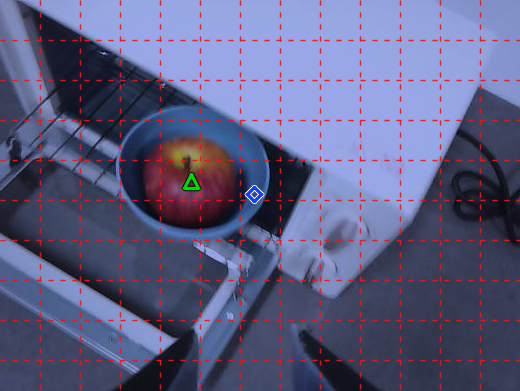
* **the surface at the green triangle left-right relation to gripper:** Left.
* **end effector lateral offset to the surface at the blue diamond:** Right 0.004 meters.
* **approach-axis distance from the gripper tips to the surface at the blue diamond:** 0.249 meters.
